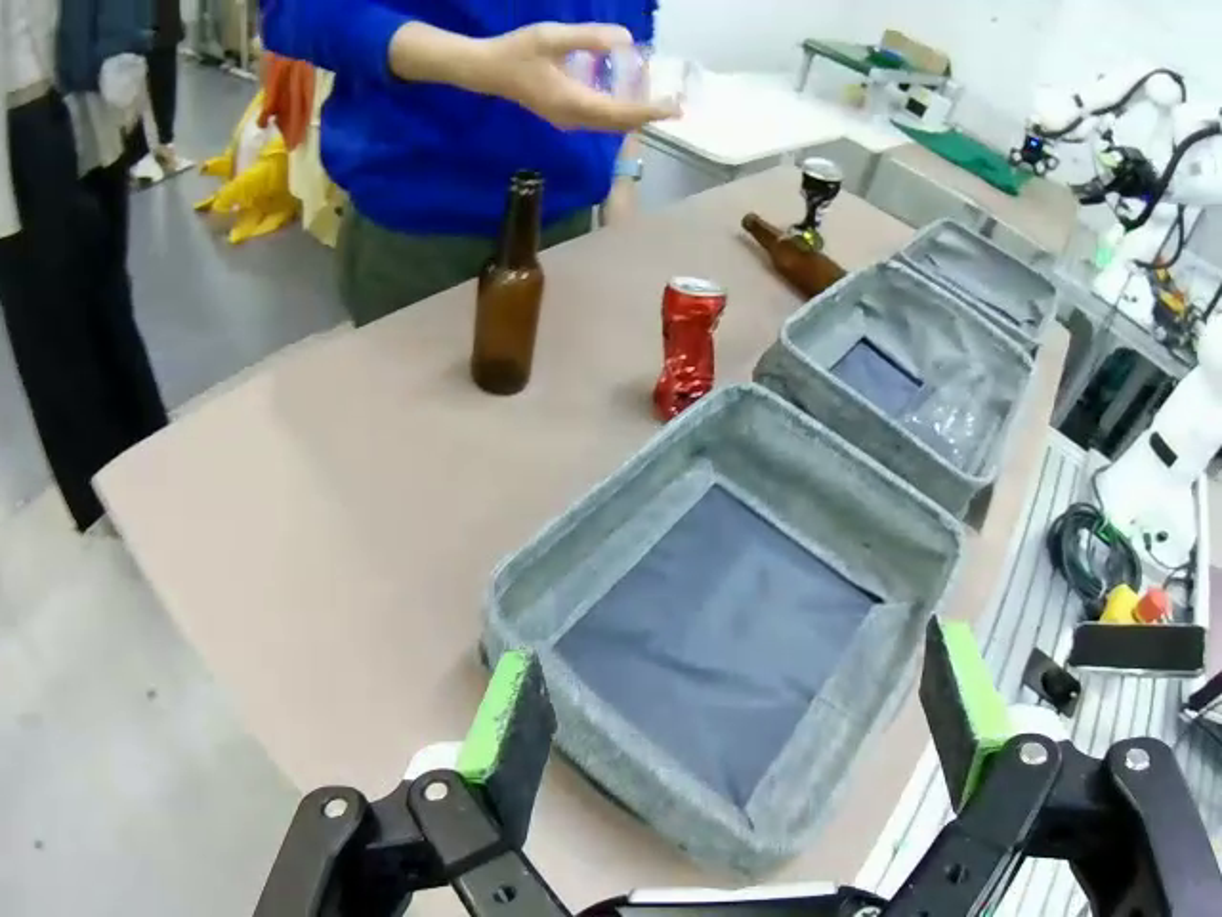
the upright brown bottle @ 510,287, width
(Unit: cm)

Approximately 5 cm.

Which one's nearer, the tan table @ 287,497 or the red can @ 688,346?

The tan table.

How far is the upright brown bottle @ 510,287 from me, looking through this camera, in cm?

Approximately 52 cm.

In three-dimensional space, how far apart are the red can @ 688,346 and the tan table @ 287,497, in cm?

Approximately 34 cm.

